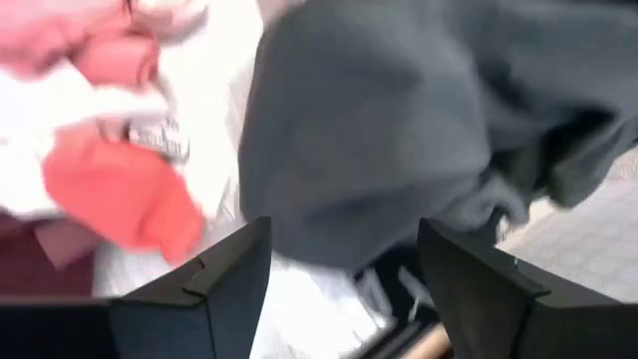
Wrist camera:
Operator: How far must the end effector travel sideways and vertically to aim directly at the pink garment at (x=83, y=30)?
(A) right 197 mm, then down 76 mm (B) right 197 mm, then up 76 mm (C) left 197 mm, then up 76 mm (D) left 197 mm, then down 76 mm
Robot: C
Operator: I need to center on the coral-red garment at (x=114, y=184). Shift left or right?
(A) right (B) left
Robot: B
Operator: Would the hand remain short of the coral-red garment at (x=114, y=184) following a 90 mm forward move along its axis?
(A) No (B) Yes
Robot: B
